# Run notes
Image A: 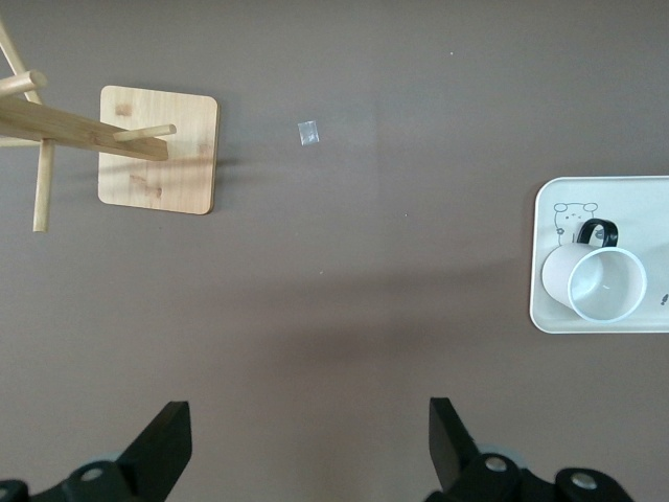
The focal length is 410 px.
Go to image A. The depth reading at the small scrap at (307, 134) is 0.553 m.
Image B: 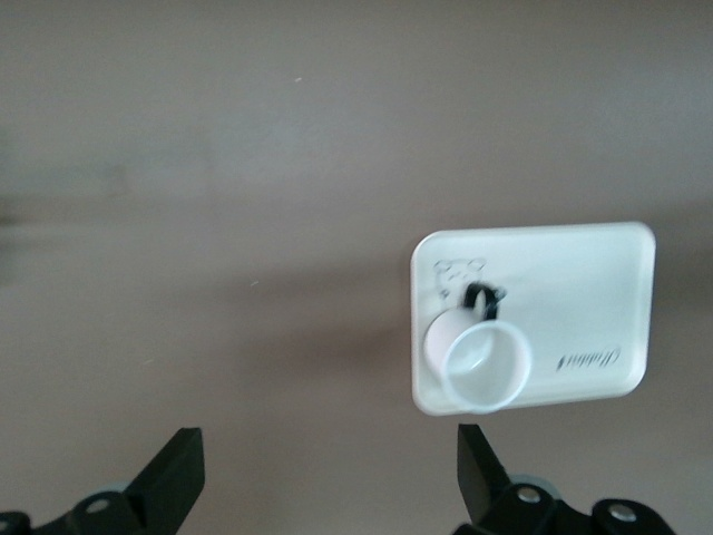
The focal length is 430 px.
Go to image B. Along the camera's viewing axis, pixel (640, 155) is 0.515 m out.
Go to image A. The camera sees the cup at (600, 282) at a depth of 0.569 m.
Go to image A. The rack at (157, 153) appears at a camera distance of 0.528 m.
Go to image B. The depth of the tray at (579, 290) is 0.530 m.
